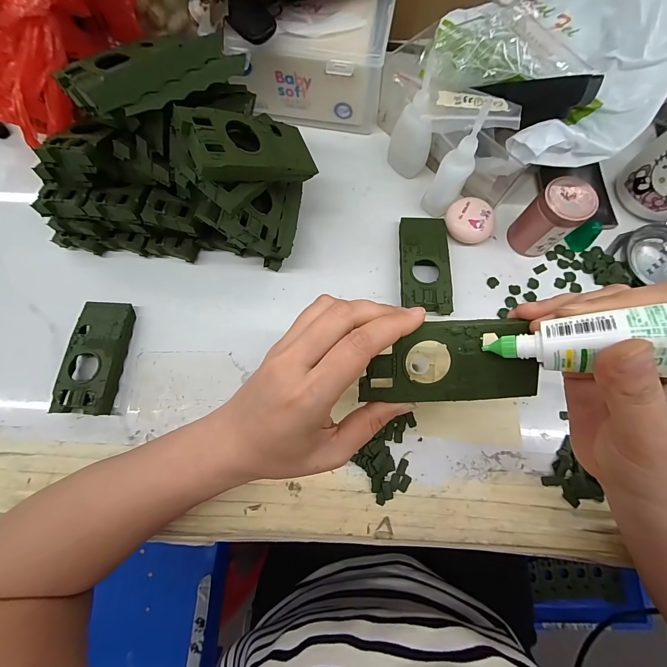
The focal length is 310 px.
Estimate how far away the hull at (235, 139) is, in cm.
23.8
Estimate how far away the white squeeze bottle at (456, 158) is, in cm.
29.0
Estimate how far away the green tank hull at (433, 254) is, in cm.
31.5
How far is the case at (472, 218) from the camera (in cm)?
32.3
